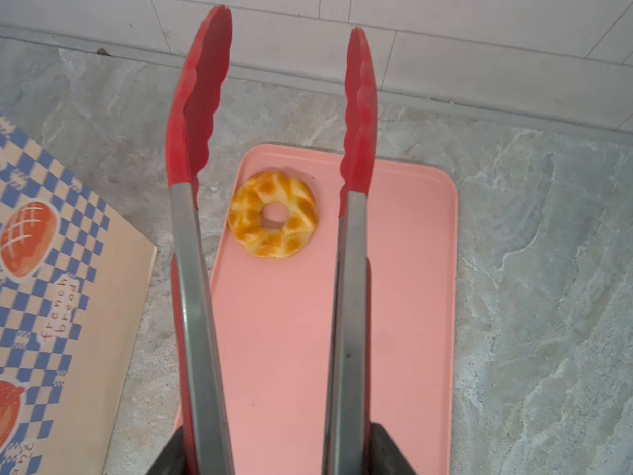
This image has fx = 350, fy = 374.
Query: fingertips—the pink tray at (274,297) distance?
Result: approx 30.5 cm
Query: L/R offset to the yellow-orange oval bun at (267,186) from the tips?
Result: It's 0.9 cm to the left.
Query: How far away from the viewer does the yellow-orange oval bun at (267,186) sit?
Result: It's roughly 41.7 cm from the lens.
